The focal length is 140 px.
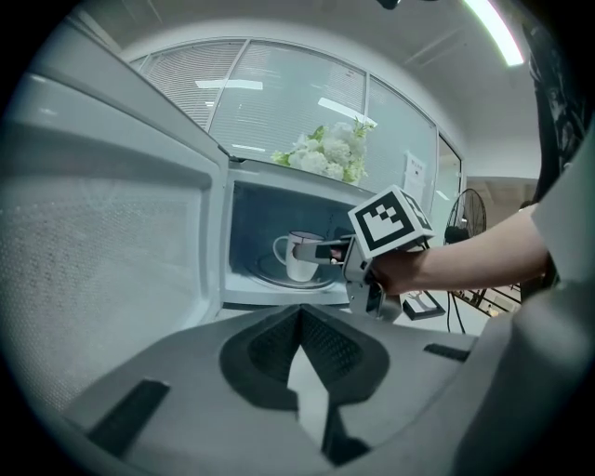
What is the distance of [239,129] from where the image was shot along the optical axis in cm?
72.6

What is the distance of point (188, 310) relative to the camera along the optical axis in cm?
12.7

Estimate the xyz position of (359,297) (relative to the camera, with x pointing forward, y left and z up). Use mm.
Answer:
(168, -80, -79)

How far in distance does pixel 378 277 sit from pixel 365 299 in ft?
0.110

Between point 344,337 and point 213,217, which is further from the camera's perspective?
point 213,217

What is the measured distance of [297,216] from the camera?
48.4 centimetres

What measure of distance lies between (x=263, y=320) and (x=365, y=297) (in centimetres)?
13.9

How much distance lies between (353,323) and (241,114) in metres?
1.132

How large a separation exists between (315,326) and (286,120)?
1.081 metres

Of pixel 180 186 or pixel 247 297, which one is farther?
pixel 247 297

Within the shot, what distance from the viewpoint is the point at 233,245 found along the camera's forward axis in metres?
0.345

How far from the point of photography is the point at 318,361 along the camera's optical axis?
79mm

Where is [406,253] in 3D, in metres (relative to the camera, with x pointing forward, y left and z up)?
(0.139, -0.126, -0.019)

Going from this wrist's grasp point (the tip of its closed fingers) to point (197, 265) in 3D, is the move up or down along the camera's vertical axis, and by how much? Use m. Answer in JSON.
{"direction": "up", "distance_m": 0.020}

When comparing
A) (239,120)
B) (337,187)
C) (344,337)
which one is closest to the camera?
(344,337)

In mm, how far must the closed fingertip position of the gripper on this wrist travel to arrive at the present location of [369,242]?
89

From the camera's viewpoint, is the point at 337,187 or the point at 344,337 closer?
the point at 344,337

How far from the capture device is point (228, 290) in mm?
215

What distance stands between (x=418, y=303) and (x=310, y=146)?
1.554 feet

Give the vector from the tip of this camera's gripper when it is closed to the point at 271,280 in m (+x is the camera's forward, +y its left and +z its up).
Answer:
(0.158, 0.060, -0.032)

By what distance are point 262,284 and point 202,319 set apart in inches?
5.09

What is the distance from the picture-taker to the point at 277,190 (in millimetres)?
208

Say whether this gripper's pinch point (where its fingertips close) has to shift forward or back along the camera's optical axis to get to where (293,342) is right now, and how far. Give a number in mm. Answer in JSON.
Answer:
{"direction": "back", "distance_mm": 19}

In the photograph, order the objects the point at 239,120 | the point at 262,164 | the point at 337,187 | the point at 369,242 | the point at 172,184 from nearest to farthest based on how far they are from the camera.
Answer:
the point at 172,184, the point at 369,242, the point at 262,164, the point at 337,187, the point at 239,120

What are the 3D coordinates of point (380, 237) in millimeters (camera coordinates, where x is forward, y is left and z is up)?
(133, -86, 0)

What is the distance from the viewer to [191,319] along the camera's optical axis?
0.413 feet

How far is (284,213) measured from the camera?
1.548ft
